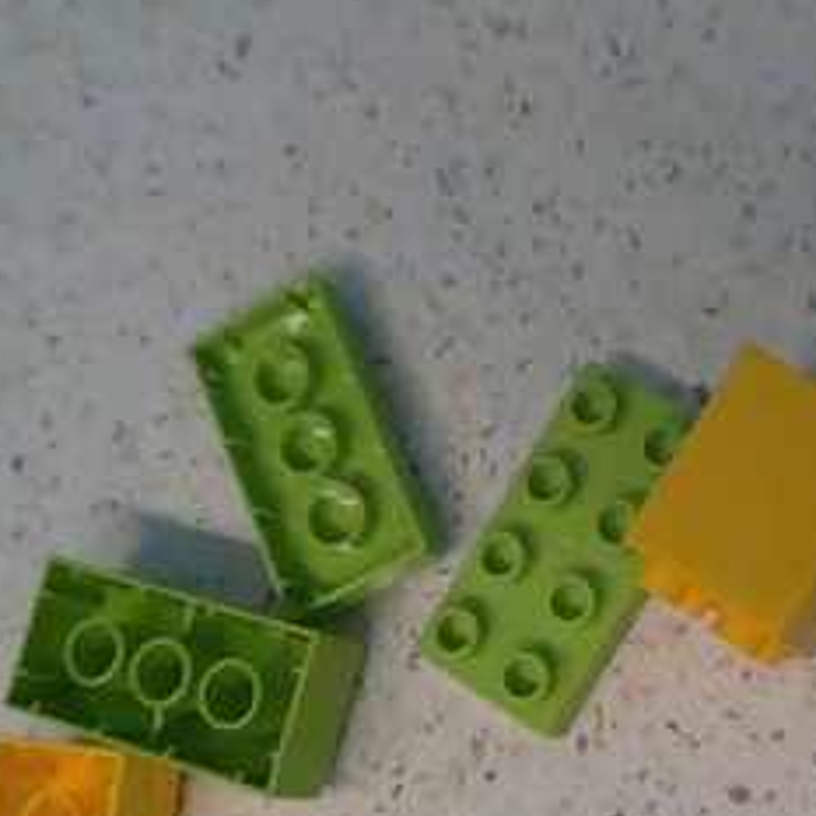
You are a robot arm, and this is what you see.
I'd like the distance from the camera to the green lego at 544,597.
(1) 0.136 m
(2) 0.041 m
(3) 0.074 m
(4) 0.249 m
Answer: (4)
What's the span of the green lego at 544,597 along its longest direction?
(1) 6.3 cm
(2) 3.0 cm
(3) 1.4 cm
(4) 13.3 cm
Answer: (1)
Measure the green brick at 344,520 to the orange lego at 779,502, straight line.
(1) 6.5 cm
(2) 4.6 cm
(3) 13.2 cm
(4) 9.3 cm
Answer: (4)
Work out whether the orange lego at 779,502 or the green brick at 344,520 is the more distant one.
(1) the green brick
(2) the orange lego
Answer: (1)
